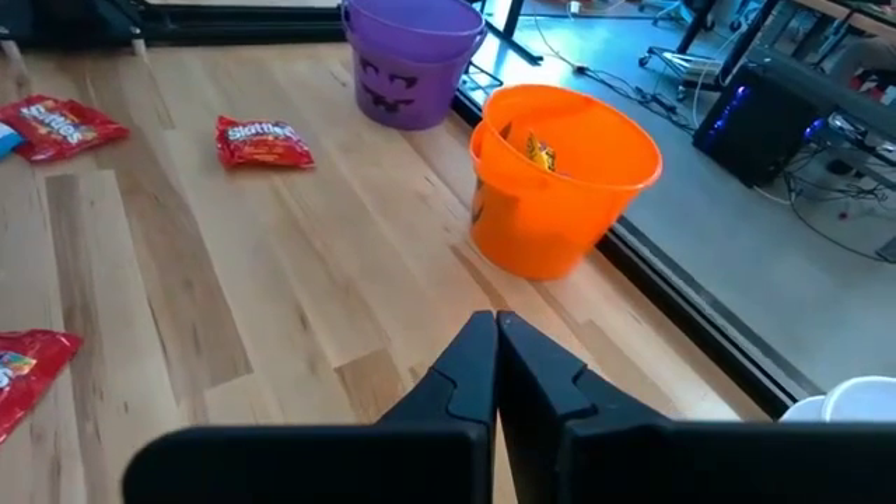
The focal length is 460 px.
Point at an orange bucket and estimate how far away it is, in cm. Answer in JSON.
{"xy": [546, 212], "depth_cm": 32.9}
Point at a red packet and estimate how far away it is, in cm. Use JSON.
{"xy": [38, 350], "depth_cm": 25.3}
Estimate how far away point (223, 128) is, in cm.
41.8
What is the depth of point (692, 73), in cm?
323.7
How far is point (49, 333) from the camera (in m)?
0.262
